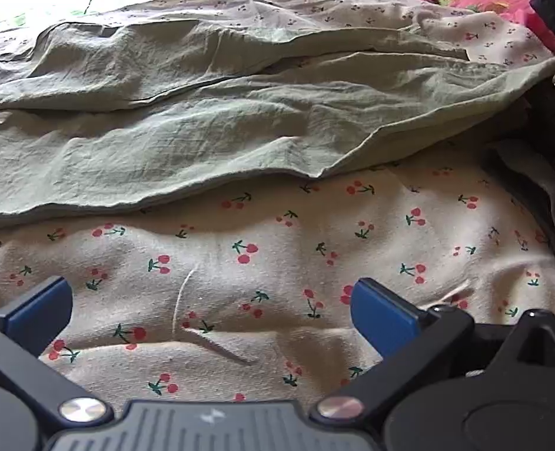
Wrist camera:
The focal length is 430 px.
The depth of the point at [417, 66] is 37 cm.
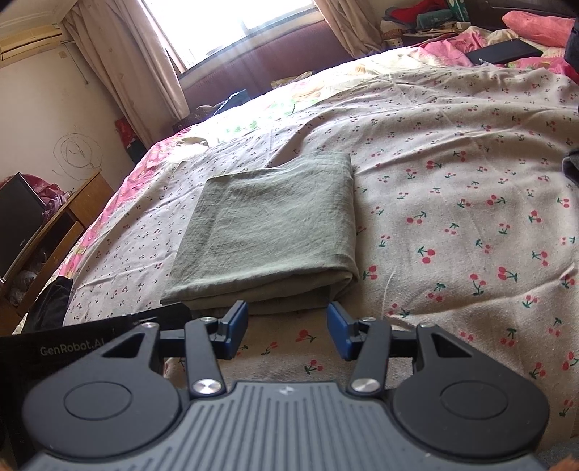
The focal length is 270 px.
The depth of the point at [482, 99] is 32 cm.
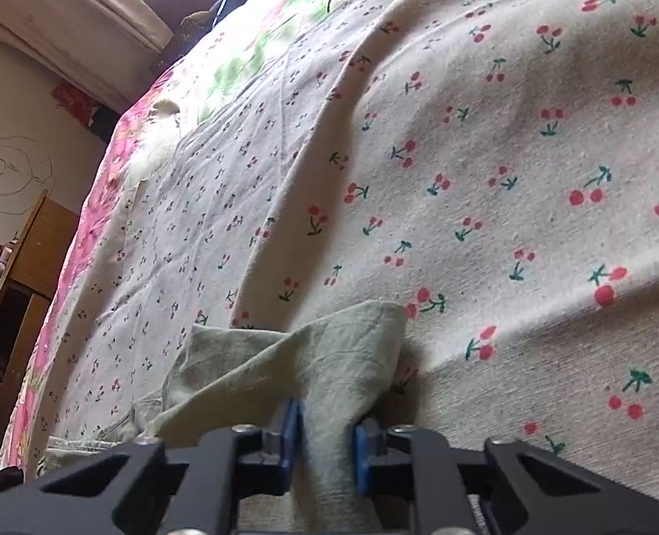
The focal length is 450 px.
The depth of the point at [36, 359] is 78 cm.
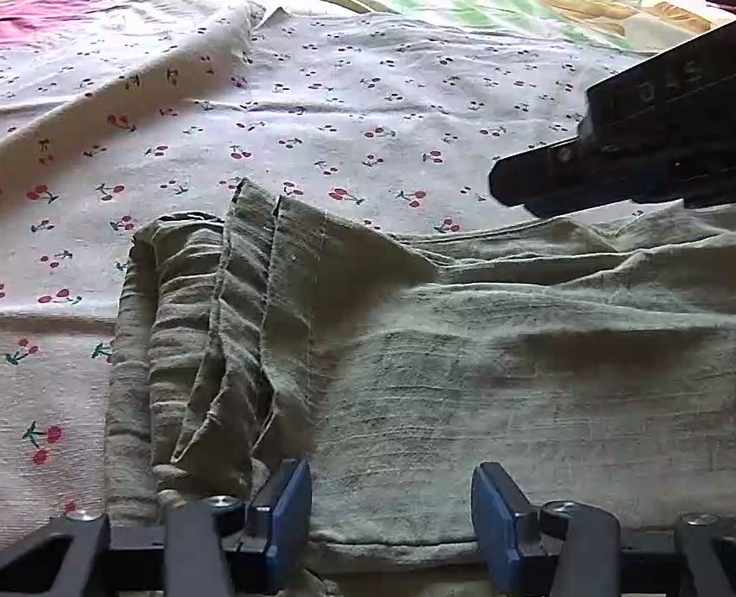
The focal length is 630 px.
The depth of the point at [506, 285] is 25 cm.
